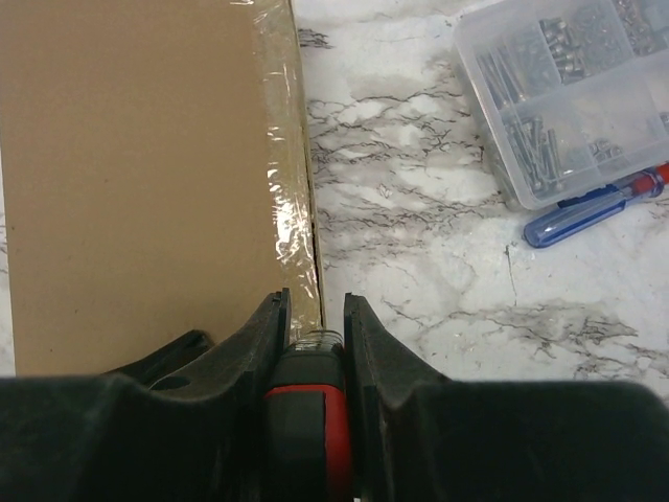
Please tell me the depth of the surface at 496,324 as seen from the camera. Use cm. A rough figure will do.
Approx. 30 centimetres
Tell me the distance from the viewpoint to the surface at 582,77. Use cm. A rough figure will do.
Approx. 28 centimetres
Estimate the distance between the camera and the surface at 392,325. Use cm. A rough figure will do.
Approx. 30 centimetres
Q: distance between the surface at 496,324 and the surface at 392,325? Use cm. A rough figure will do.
Approx. 7 centimetres
